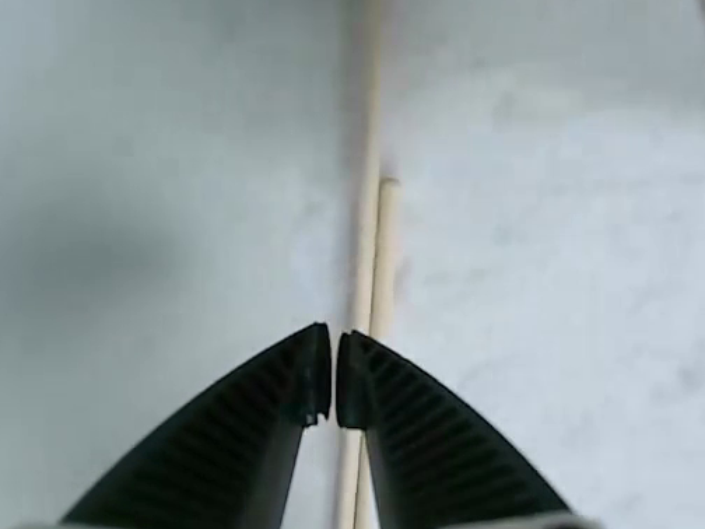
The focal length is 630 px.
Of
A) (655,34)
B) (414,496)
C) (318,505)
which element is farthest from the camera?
(318,505)

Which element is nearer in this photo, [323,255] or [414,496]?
[414,496]

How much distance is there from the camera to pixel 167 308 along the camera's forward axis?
17.6 centimetres

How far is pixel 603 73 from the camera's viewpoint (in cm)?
16.2

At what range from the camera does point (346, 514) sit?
0.191 metres

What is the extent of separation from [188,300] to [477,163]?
87 mm

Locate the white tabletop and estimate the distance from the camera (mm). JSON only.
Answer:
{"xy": [122, 143], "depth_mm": 166}

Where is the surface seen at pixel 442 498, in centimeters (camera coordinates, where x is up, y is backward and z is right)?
(-3.3, -8.8, 1.3)

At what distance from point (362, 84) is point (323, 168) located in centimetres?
2.4

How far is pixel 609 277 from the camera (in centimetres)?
17.3

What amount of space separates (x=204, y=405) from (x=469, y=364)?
93 millimetres

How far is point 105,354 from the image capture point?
17.9 centimetres

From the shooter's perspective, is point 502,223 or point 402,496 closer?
point 402,496

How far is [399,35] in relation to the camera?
161mm

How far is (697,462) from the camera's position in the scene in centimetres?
18.6

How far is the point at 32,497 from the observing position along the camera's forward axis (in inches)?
7.44

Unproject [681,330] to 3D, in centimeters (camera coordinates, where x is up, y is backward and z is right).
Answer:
(-1.9, -17.7, 9.4)

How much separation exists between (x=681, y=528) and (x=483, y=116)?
0.459 ft
